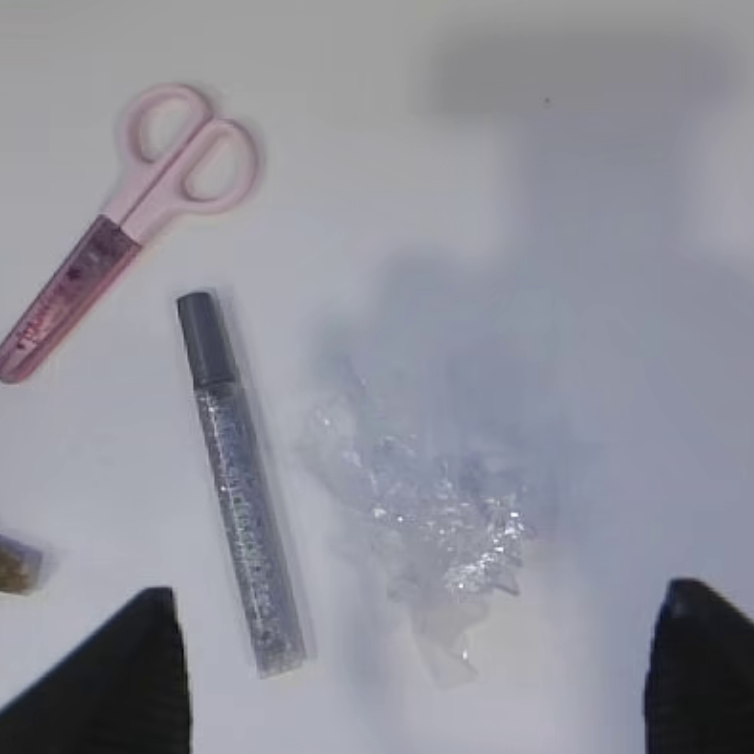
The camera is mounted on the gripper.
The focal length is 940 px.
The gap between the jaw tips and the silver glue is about 19.9 cm.
